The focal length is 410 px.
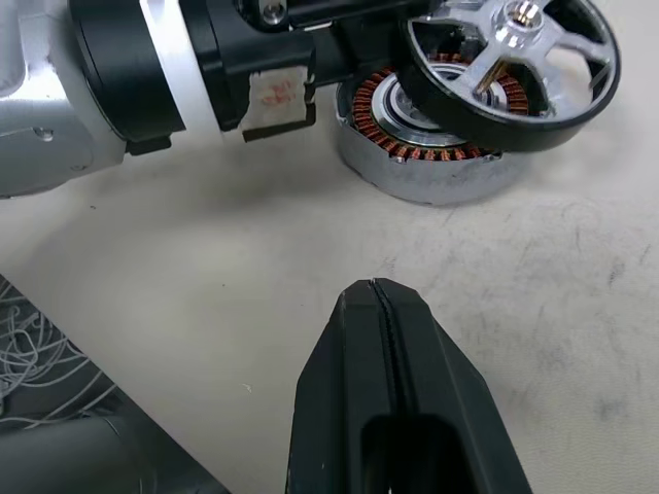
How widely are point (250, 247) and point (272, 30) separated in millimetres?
86

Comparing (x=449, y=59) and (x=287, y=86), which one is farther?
(x=449, y=59)

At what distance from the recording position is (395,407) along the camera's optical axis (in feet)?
0.20

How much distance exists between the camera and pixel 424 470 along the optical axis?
0.06 meters

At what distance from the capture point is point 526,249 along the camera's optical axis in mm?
155

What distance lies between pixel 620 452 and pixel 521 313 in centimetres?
4.7

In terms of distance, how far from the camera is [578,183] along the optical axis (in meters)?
0.17

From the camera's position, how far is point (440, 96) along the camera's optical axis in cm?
12.8

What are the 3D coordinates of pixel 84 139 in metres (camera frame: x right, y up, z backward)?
(-0.069, 0.031, -0.115)

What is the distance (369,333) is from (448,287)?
0.09m

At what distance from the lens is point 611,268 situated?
14.7cm

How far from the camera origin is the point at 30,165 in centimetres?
11.9

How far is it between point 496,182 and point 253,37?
0.11 m

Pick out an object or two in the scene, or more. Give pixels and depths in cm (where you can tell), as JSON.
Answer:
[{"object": "motor housing", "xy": [428, 155], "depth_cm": 15.0}, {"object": "spoked rotor", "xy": [512, 71]}]

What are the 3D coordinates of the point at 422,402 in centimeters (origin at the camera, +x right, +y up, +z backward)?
(1.4, -2.2, -5.9)

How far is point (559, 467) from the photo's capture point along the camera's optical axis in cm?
11.7

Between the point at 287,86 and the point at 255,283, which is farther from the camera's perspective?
the point at 255,283
